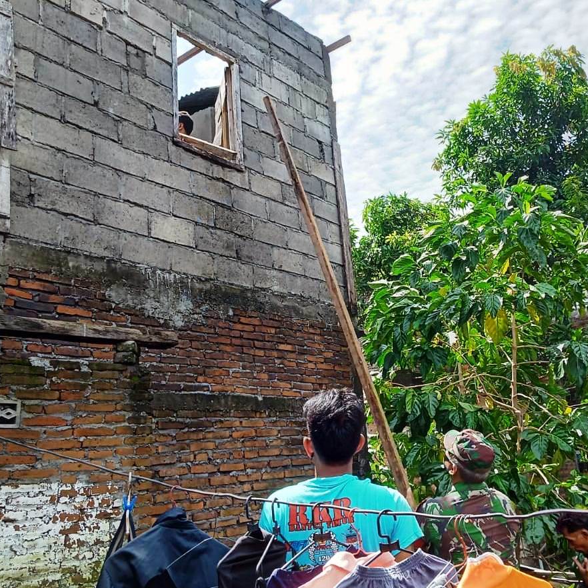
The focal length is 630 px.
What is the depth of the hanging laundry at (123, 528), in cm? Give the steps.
Endpoints: (125, 494), (105, 561)
True size ~ 32.1 cm
Size in the image = sqrt((125 - 105)**2 + (561 - 494)**2) = 70 px
Depth = focal length * true size / size in the image = 630 * 32.1 / 70 = 288.9 cm
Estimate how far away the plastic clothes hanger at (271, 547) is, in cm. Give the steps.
Endpoints: (258, 523), (260, 587)
True size ~ 21.3 cm
Size in the image = sqrt((260 - 258)**2 + (587 - 523)**2) = 64 px
Depth = focal length * true size / size in the image = 630 * 21.3 / 64 = 209.7 cm
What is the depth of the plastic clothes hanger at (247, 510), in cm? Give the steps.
Endpoints: (248, 495), (253, 531)
True size ~ 12.2 cm
Size in the image = sqrt((253 - 248)**2 + (531 - 495)**2) = 36 px
Depth = focal length * true size / size in the image = 630 * 12.2 / 36 = 213.5 cm
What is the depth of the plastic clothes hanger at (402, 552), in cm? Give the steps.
Endpoints: (383, 511), (383, 559)
True size ~ 15.7 cm
Size in the image = 559 - 511 = 48 px
Depth = focal length * true size / size in the image = 630 * 15.7 / 48 = 206.1 cm
